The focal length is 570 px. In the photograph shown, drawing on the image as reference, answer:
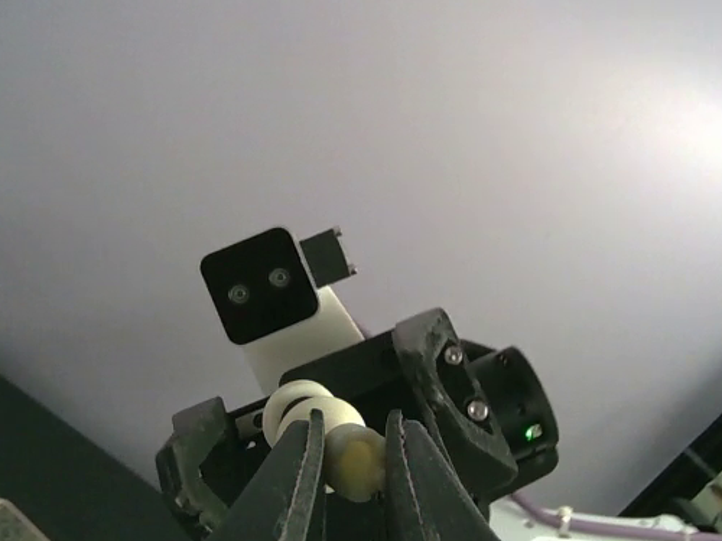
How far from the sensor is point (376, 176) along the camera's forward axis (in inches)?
24.69

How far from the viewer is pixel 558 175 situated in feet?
2.030

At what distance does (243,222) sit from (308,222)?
7.5 centimetres

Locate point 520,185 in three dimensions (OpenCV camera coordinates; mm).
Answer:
(175, -94, 623)

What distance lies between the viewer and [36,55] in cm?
61.7

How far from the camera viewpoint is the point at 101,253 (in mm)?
658

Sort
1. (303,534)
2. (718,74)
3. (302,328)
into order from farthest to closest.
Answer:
(718,74) > (302,328) > (303,534)

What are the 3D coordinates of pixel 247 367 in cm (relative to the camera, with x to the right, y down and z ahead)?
(-13.6, 11.6, 68.0)

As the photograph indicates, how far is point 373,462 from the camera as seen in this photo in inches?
3.54

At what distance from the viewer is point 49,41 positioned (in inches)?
24.16

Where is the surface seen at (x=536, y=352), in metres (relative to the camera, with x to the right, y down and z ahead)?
(0.204, 0.095, 0.662)

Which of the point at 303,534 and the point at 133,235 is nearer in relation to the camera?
the point at 303,534

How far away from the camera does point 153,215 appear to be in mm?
648

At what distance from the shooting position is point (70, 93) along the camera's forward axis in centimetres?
62.4

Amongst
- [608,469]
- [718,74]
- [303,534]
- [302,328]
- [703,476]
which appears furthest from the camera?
[608,469]

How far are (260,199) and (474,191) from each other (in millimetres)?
239

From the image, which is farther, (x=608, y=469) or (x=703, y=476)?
(x=608, y=469)

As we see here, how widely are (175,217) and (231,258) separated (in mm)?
450

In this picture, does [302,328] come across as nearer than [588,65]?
Yes

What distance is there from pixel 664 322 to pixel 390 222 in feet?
1.091

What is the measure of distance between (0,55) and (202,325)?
38.0cm

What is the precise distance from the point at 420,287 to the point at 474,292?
0.061 m

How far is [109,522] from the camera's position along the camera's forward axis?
57.0 cm
